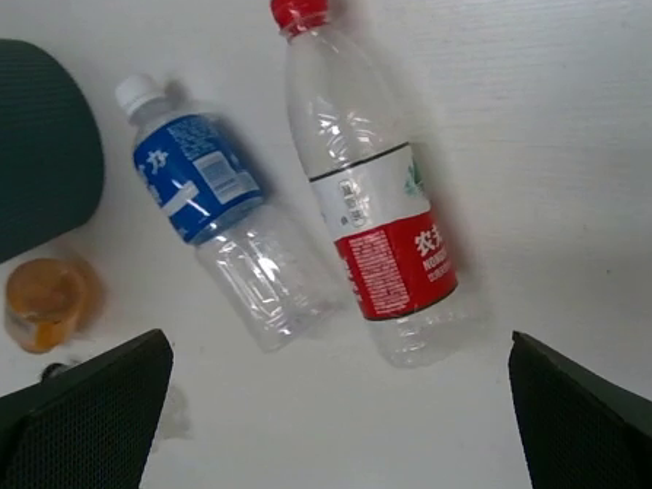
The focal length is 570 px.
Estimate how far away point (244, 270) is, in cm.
42.9
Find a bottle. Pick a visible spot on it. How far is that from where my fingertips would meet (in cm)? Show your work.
Where the fingertips would meet: at (337, 342), depth ≈ 14.9 cm
Bottle: at (353, 146), depth ≈ 32.3 cm
Ahead = object depth − fingertip depth = 32.3 − 14.9 = 17.4 cm
Right of the fingertips ≈ 0.2 cm
Down from the fingertips ≈ -9.1 cm
Total distance = √(ahead² + right² + down²) = √(17.4² + 0.2² + (-9.1)²) = 19.6 cm
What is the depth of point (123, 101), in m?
0.394
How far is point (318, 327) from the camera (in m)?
0.441
